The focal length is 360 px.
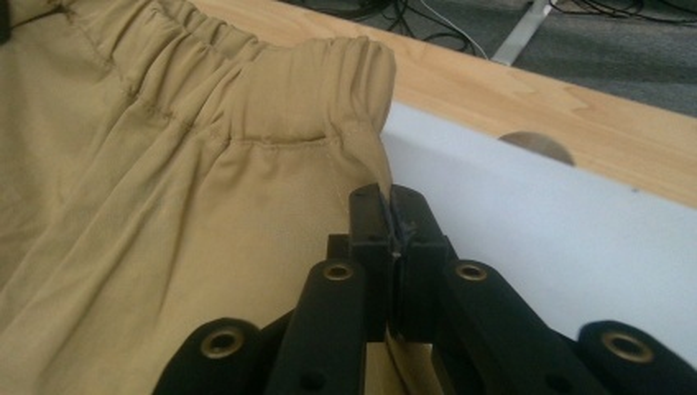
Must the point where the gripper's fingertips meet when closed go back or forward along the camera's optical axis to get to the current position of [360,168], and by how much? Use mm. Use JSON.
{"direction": "forward", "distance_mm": 33}

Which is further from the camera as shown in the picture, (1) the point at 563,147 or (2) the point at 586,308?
(1) the point at 563,147

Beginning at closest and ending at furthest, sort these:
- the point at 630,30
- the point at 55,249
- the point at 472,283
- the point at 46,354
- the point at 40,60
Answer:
the point at 472,283 → the point at 46,354 → the point at 55,249 → the point at 40,60 → the point at 630,30

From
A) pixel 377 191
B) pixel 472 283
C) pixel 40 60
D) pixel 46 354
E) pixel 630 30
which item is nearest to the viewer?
pixel 472 283

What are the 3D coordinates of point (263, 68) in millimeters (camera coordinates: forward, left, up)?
(192, 45, 69)

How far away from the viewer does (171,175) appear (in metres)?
0.18

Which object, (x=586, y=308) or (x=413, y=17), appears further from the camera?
(x=413, y=17)

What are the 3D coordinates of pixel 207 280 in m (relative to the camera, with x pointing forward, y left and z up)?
(0.156, 0.061, -0.037)

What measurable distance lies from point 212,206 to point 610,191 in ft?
0.65

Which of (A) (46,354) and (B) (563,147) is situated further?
(B) (563,147)

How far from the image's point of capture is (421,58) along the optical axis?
0.28 metres

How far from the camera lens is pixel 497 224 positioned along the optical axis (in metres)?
0.17

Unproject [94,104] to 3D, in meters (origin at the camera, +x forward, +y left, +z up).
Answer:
(0.207, 0.148, 0.054)

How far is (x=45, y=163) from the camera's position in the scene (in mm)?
197

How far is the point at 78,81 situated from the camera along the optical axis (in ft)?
0.70

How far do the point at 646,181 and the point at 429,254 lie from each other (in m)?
0.20

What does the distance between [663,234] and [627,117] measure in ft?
0.35

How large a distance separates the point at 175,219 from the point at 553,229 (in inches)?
7.09

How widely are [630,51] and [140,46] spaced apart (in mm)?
1546

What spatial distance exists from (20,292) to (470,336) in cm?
19.5

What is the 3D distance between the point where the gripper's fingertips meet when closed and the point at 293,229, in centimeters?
6.3

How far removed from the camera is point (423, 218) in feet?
0.29

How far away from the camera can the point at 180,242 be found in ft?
0.55

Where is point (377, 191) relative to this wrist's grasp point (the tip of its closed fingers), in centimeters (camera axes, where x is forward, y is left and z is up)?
(-0.4, 0.0, 0.8)

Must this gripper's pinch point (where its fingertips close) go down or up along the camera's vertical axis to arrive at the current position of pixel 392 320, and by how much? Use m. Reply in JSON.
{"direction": "down", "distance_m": 0.022}

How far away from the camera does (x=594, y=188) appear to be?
180 millimetres

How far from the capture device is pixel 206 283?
155 mm
